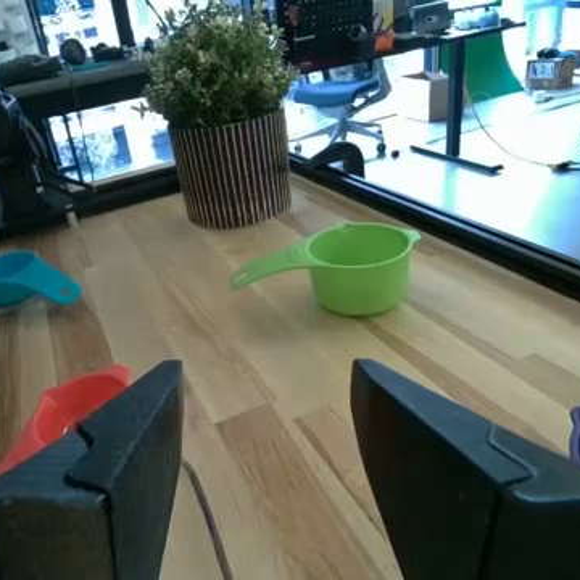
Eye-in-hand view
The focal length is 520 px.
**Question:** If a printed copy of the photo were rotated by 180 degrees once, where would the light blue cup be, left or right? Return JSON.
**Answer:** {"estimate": "right"}

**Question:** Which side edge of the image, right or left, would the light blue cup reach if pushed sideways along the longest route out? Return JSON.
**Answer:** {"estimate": "right"}

